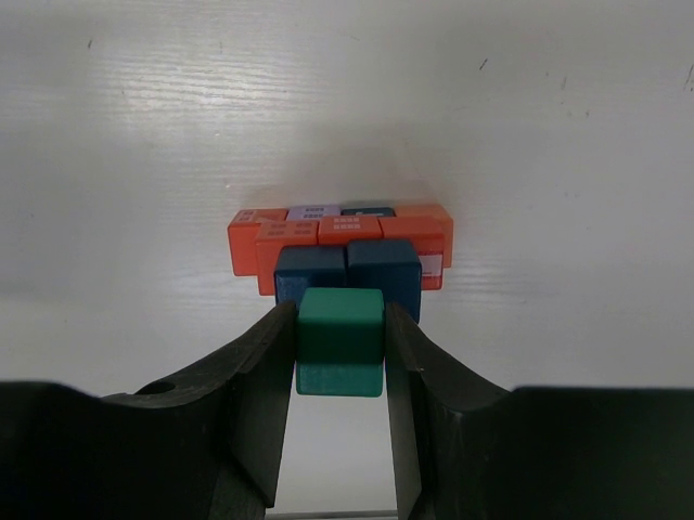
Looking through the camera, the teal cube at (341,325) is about 14 cm away.
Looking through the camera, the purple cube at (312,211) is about 24 cm away.
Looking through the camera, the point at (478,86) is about 23 cm away.
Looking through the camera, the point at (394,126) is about 24 cm away.
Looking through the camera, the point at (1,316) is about 27 cm away.
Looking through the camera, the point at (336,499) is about 34 cm away.
